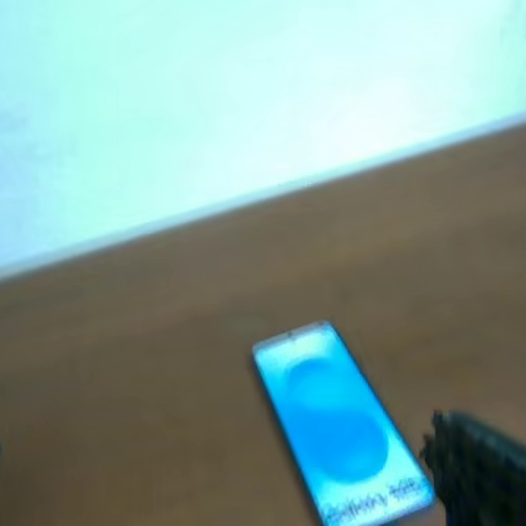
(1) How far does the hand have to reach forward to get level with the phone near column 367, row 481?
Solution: ~14.8 cm
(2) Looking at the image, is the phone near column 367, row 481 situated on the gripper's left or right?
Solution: Right
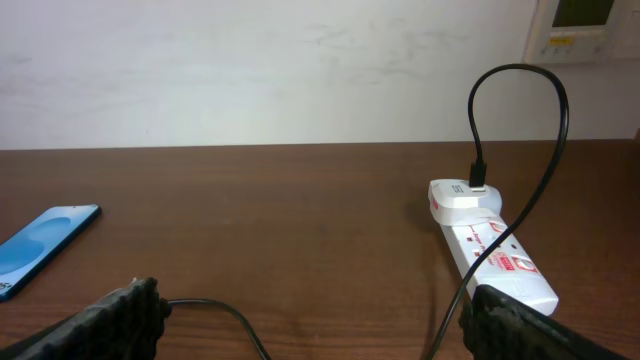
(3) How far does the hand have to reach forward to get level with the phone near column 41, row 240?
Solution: ~24.4 cm
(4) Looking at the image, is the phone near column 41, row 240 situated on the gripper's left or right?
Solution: Left
